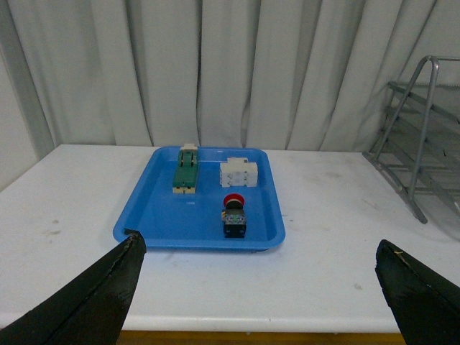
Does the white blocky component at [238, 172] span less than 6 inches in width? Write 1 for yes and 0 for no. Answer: 1
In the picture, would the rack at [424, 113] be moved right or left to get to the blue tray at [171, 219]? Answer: left
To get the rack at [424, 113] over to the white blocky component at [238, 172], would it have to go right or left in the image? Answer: left
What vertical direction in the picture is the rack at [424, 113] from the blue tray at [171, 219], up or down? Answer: up
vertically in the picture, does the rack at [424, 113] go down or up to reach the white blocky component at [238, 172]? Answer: down
